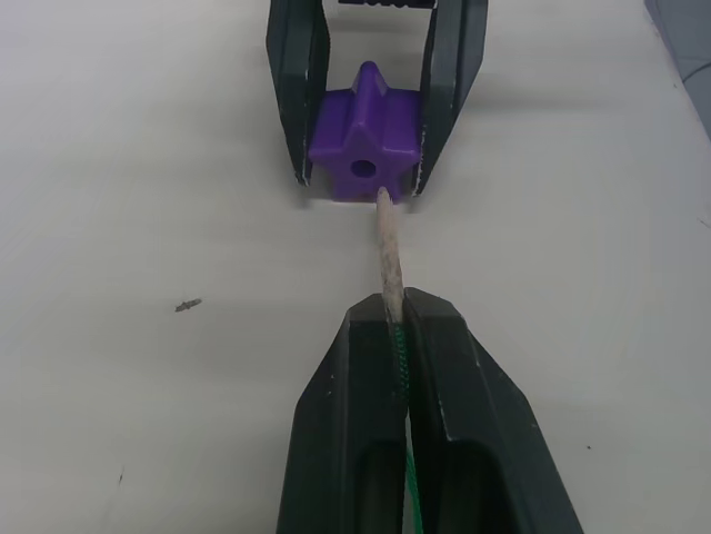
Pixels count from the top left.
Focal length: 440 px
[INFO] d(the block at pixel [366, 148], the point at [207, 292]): 64 mm
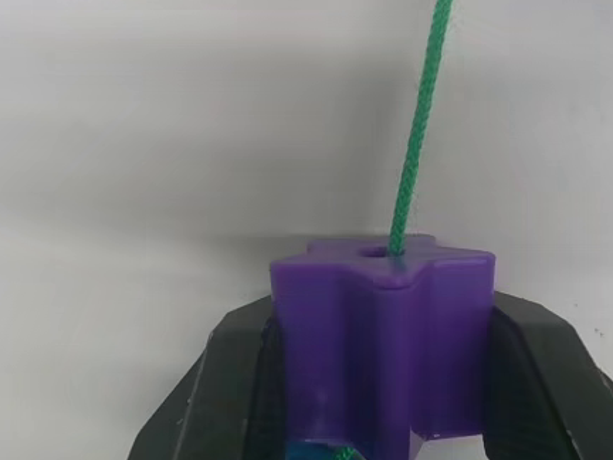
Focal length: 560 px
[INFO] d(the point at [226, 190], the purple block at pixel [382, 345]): 48 mm
